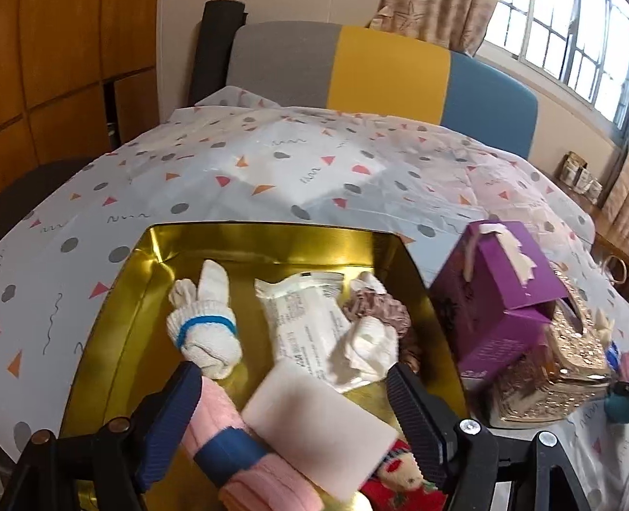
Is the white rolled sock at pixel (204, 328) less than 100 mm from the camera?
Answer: no
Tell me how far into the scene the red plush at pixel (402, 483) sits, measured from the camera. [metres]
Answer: 0.137
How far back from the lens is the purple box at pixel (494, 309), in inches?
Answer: 6.9
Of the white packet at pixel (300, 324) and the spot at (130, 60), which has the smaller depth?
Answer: white packet at pixel (300, 324)
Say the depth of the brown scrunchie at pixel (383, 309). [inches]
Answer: 9.0
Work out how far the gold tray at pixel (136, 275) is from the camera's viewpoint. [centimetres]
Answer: 25.6
